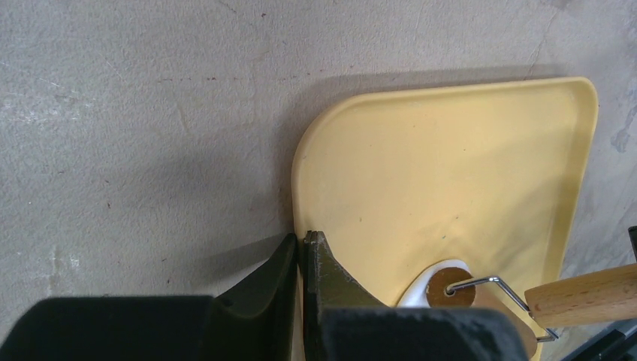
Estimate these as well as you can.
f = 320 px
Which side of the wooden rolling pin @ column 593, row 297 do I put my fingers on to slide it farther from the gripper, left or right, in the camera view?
left
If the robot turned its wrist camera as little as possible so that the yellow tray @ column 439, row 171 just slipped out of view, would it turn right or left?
left
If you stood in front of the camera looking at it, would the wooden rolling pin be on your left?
yes
